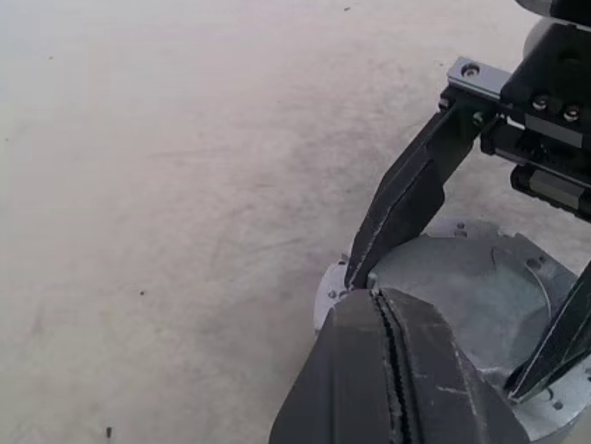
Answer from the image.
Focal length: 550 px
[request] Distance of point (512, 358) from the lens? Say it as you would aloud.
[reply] One hundred fifty-six millimetres.
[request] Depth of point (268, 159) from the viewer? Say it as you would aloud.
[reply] Two hundred seventy-six millimetres.
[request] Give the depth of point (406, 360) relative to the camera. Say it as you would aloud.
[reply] Sixty-eight millimetres.
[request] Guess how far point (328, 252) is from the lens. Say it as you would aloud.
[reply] Two hundred twenty-seven millimetres.
